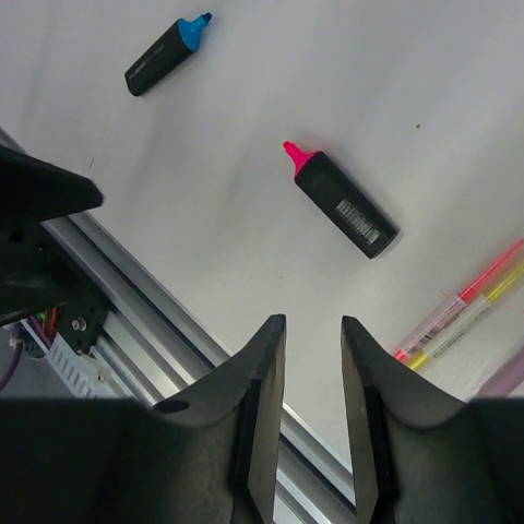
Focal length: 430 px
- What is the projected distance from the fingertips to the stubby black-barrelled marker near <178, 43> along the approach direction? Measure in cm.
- ~25.7 centimeters
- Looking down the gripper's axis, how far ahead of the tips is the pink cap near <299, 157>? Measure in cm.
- ~15.3 centimeters
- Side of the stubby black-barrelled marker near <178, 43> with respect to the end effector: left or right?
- Left
